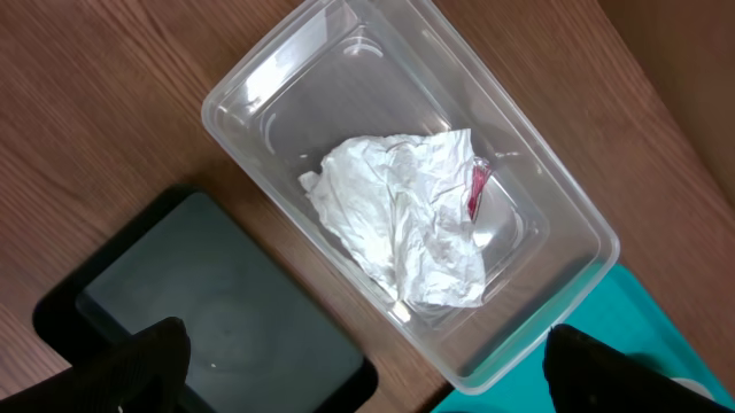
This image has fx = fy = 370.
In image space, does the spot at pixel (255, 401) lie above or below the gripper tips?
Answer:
below
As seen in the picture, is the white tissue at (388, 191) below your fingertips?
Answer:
no
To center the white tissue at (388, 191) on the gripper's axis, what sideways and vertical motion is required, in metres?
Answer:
0.018 metres right / 0.063 metres down
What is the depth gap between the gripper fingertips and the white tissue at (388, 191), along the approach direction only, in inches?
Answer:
about 9.5 inches
